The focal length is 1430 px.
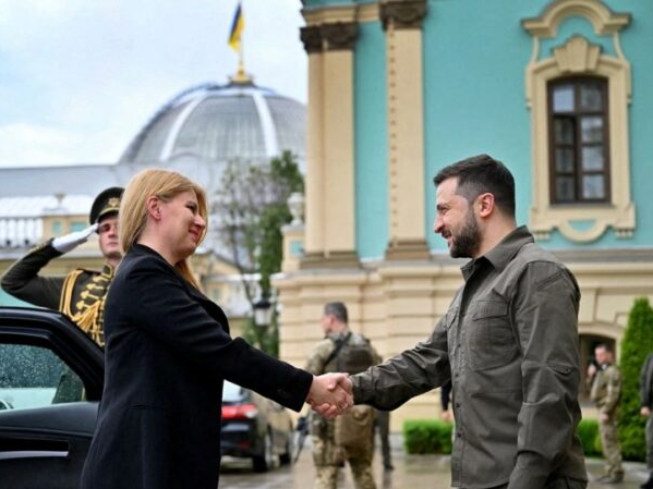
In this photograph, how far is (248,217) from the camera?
51.8 metres

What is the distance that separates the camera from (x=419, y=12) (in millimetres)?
24981

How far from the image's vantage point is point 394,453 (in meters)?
23.1

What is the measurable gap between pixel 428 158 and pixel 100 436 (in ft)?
67.3

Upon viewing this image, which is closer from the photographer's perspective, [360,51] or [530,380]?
[530,380]

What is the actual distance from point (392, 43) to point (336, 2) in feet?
5.03

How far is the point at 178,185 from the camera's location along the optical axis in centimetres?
496

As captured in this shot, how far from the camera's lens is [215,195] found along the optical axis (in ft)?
188

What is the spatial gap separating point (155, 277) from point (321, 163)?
21.3m

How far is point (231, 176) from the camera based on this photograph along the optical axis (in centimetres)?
5216

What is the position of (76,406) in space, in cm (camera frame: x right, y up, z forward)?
(-105, -68, 604)

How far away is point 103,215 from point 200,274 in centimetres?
4083

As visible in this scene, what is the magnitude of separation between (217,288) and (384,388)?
48.1 meters

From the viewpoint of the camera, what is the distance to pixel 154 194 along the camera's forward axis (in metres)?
4.93

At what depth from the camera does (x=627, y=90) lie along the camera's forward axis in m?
24.3

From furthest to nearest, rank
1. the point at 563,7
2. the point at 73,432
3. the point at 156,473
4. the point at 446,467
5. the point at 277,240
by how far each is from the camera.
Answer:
the point at 277,240 → the point at 563,7 → the point at 446,467 → the point at 73,432 → the point at 156,473

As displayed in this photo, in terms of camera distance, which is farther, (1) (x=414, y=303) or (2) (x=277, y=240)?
(2) (x=277, y=240)

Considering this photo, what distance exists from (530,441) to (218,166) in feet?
230

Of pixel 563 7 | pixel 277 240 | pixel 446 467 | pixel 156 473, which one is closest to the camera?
pixel 156 473

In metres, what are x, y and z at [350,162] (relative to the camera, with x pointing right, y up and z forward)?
(0.43, 1.46, 25.55)

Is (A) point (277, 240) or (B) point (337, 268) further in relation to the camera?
(A) point (277, 240)

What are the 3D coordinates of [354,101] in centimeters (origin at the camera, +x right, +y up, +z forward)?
(50, 254, 2551)

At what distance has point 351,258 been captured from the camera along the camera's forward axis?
25827 mm
